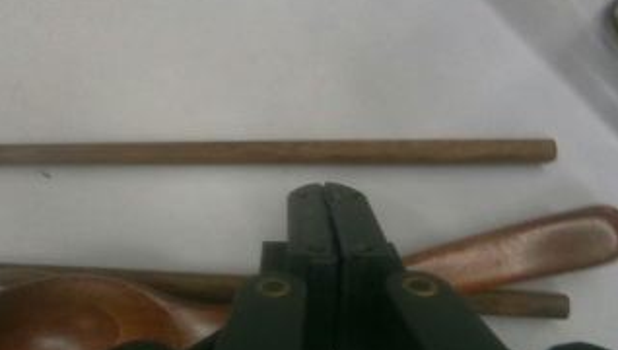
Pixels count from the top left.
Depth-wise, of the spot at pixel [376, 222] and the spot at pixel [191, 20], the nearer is the spot at pixel [376, 222].
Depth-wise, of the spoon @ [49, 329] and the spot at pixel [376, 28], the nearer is the spoon @ [49, 329].
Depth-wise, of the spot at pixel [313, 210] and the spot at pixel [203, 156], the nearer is the spot at pixel [313, 210].
